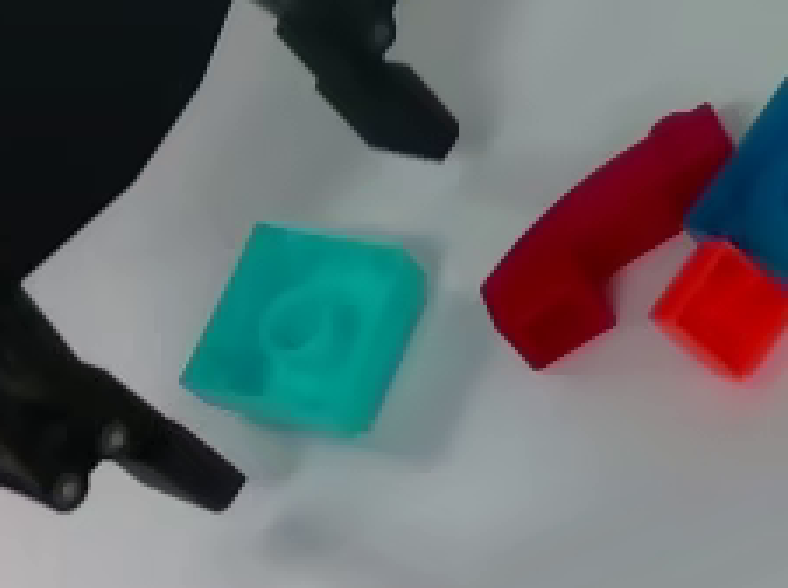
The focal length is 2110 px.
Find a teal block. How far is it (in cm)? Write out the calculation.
Pixel: (309, 327)
Edge pixels: (265, 426), (356, 236)
Span in pixels = √((356 - 265)² + (426 - 236)²) = 211 px
True span ≈ 3.5 cm
Distance from the camera = focal length × true span / span in pixels = 2110 × 3.5 / 211 = 35.0 cm
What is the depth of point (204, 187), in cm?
39.6
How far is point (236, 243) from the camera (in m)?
0.39
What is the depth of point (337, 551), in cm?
34.5
